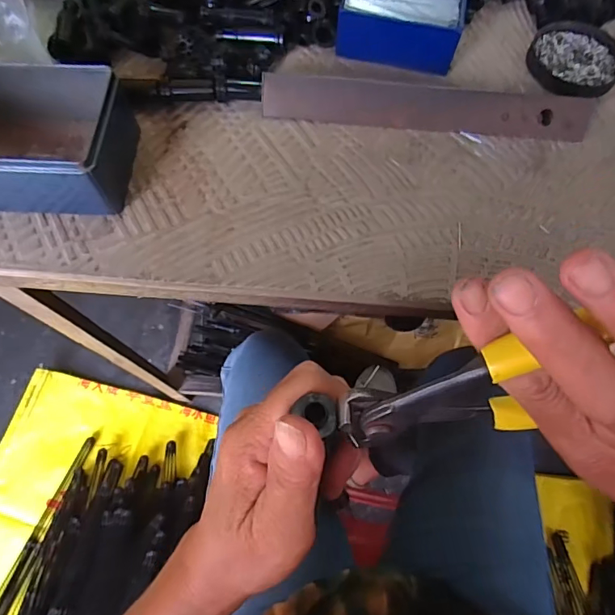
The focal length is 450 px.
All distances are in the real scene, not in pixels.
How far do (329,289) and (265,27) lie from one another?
0.268m

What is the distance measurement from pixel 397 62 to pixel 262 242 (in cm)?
22.7

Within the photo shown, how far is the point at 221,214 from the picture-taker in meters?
0.362

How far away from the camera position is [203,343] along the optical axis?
100.8cm

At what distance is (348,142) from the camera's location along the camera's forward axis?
391mm

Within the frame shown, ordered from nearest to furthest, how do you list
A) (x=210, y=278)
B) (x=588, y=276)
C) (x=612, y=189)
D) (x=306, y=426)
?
(x=588, y=276) < (x=306, y=426) < (x=210, y=278) < (x=612, y=189)

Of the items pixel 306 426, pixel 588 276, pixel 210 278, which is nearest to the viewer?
pixel 588 276

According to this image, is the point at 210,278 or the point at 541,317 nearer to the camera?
the point at 541,317

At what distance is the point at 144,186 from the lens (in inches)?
14.66

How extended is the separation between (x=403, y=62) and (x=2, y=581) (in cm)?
117.9

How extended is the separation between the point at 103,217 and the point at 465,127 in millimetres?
321

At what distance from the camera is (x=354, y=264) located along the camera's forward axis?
0.350 metres

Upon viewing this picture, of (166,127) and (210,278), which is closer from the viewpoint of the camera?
(210,278)

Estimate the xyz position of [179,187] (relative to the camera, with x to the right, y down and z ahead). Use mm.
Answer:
(-106, -99, 372)

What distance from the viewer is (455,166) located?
0.386 metres

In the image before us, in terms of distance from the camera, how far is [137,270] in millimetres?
344

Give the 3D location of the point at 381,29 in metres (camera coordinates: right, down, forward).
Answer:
(0.067, -0.251, 0.400)

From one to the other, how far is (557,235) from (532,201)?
1.38 inches

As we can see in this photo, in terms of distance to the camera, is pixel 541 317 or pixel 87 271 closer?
pixel 541 317

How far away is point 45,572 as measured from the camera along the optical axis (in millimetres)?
910

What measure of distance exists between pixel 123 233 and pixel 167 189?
52mm

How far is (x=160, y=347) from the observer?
1.160 meters

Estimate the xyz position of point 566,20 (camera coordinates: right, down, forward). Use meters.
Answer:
(0.258, -0.286, 0.438)
